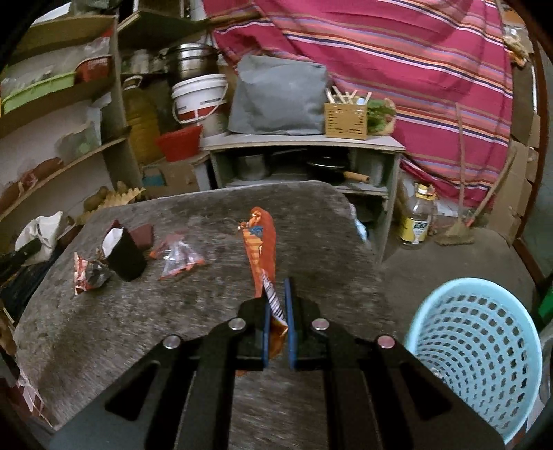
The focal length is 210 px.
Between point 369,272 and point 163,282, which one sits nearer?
point 369,272

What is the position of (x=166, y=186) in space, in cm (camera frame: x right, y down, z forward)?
(-47.4, -17.4, 81.6)

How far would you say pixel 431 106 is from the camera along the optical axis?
773 millimetres

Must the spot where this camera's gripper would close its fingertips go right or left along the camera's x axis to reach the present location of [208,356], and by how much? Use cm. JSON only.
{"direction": "left", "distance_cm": 2.4}

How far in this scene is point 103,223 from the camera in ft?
1.474

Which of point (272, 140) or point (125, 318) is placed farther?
point (272, 140)

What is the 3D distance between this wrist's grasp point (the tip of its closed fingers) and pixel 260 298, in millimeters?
30

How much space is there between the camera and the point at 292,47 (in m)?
0.798

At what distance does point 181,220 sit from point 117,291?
0.671 ft

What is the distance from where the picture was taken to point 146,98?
2.551 feet

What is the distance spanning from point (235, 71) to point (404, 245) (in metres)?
1.342

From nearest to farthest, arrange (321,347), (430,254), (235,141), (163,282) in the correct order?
(321,347) → (163,282) → (235,141) → (430,254)

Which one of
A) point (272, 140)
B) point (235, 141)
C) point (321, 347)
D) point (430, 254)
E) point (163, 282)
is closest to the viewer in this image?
point (321, 347)

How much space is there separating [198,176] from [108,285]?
1.886 feet

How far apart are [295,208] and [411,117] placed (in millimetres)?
975

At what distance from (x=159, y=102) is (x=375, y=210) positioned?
49.73 inches

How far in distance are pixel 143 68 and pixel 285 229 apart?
1224 mm

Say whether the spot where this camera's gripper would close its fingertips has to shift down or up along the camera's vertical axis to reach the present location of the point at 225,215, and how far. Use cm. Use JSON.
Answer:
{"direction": "up", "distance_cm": 6.0}

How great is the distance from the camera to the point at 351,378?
48mm

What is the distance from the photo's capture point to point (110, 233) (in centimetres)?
27.1

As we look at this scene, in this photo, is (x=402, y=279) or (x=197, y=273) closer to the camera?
(x=197, y=273)

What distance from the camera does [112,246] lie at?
9.57 inches

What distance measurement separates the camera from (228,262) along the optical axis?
299mm

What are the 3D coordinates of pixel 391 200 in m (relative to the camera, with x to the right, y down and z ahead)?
(0.446, -0.104, 0.745)

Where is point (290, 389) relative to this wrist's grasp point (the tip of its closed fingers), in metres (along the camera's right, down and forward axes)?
(0.011, 0.107, 0.019)

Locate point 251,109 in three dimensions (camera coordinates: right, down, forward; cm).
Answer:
(-11.7, -52.8, 84.3)

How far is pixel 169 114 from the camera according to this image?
0.968 metres
